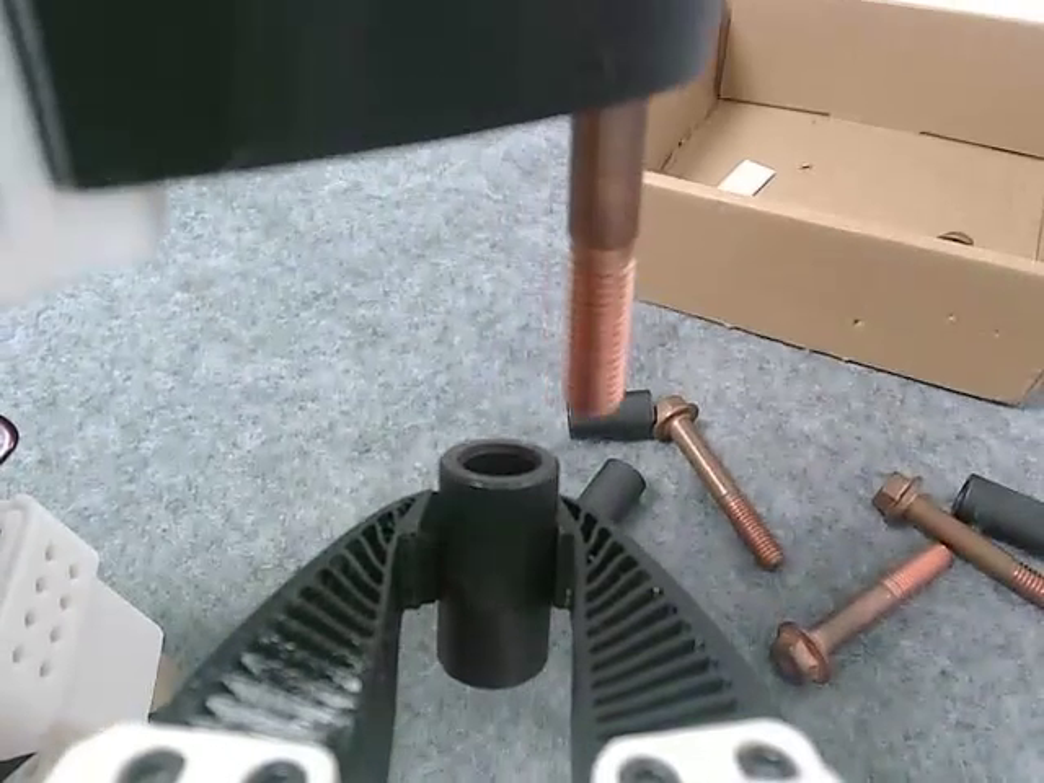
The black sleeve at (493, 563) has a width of 2.2 cm.
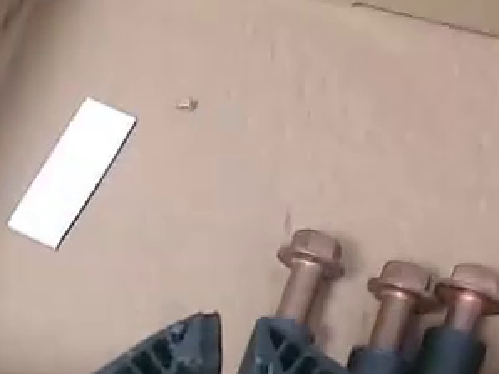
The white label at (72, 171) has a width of 1.9 cm.
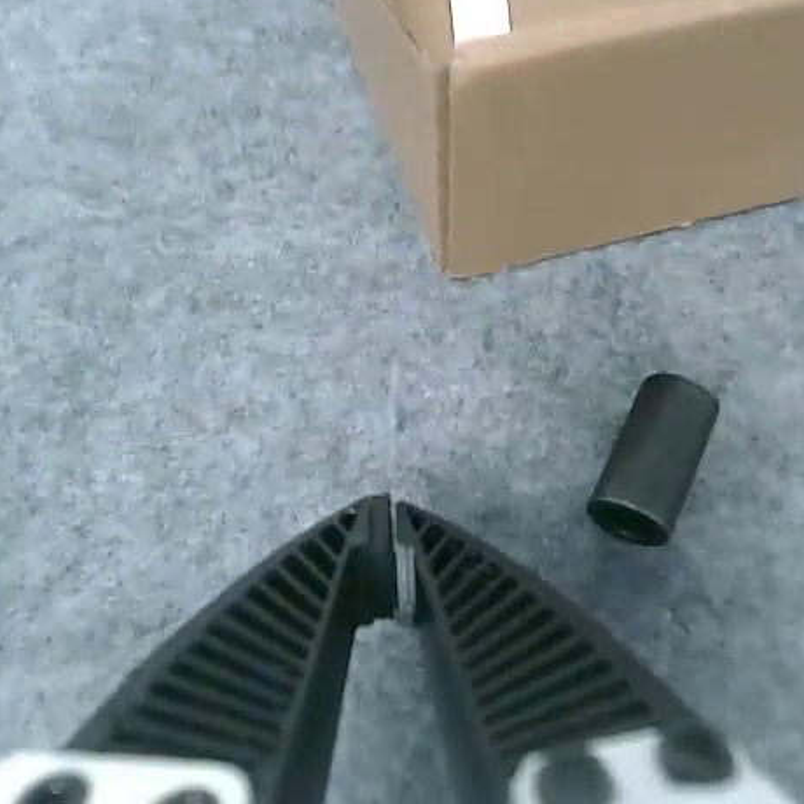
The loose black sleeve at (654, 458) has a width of 1.8 cm.
